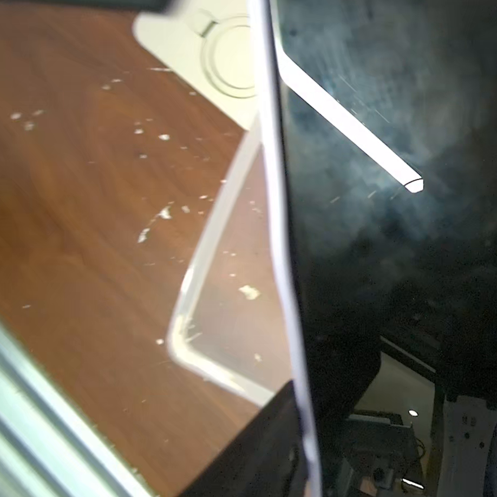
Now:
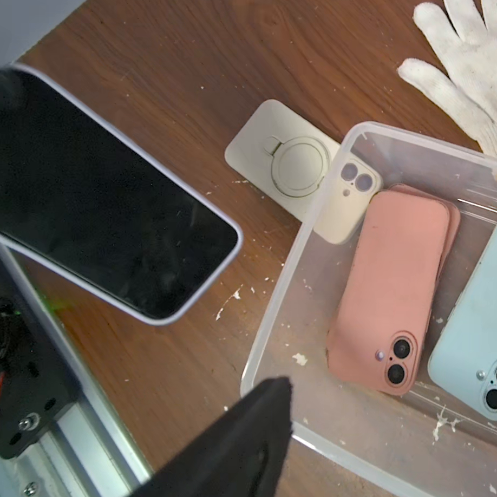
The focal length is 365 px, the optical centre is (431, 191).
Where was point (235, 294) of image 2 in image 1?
[162, 213]
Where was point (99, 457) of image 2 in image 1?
[3, 389]
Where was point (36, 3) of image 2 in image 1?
out of view
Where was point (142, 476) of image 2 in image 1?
[63, 411]
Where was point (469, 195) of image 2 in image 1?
hidden
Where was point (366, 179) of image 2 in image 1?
hidden
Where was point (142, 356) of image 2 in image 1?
[45, 279]
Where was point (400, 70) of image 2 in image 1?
out of view
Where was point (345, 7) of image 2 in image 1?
out of view
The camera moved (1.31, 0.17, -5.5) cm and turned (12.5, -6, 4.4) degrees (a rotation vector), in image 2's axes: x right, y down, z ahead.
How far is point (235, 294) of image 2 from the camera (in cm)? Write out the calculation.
Same point in image 1: (162, 213)
Lens distortion: small, but non-square pixels can throw off triangulation
Estimated depth ≈ 33.7 cm
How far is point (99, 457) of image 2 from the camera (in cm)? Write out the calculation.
Same point in image 1: (3, 389)
Lens distortion: small, but non-square pixels can throw off triangulation
Estimated depth ≈ 31.0 cm
